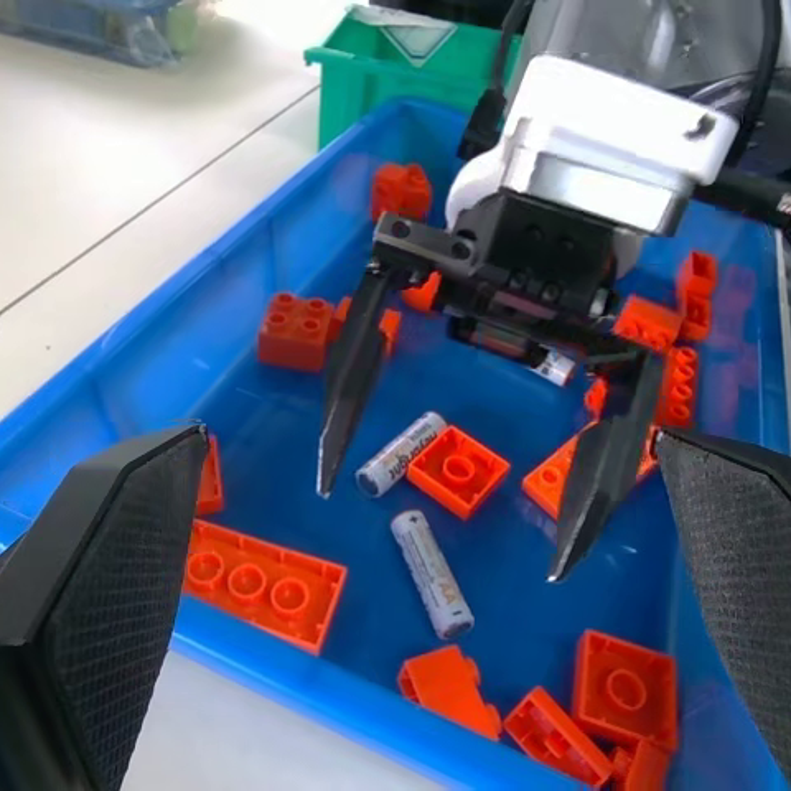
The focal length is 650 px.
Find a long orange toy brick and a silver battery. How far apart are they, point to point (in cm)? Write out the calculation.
Long orange toy brick: at (279, 589), depth ≈ 20.4 cm
Silver battery: at (447, 608), depth ≈ 20.9 cm
Difference across the image ≈ 5.4 cm
Depth difference = 20.9 − 20.4 = 0.5 cm
Distance = √(difference across the image² + depth difference²) = √(5.4² + 0.5²) = 5.4 cm
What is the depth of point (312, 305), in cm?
29.3
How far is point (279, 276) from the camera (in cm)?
30.2
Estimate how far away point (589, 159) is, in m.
0.138
